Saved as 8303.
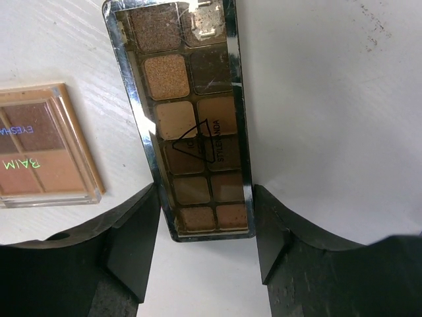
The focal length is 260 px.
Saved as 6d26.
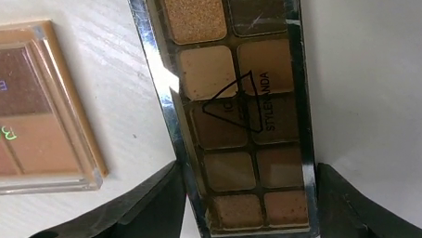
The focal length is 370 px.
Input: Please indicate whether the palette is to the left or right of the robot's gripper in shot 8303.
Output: left
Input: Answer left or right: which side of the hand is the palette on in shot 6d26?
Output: left
